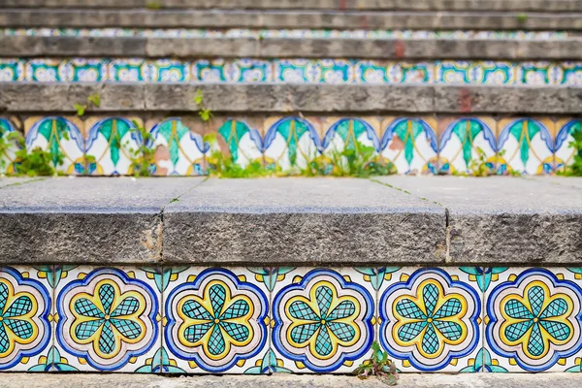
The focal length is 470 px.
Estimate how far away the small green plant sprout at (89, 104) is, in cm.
207.2
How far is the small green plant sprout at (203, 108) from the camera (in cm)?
208.6
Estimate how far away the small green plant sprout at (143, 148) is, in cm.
208.4
